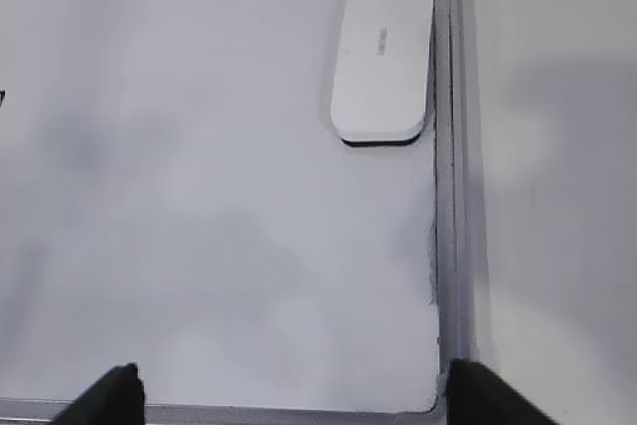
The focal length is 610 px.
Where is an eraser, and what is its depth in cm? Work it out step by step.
Location: (383, 67)
Endpoints: (334, 66), (428, 72)
Apparent size = sqrt((428 - 334)^2 + (72 - 66)^2) = 94 px
True size ≈ 6.2 cm
Depth = focal length * true size / apparent size = 610 * 6.2 / 94 = 40.2 cm
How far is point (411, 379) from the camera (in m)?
0.34
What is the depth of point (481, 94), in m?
0.43
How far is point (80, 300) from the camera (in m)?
0.41
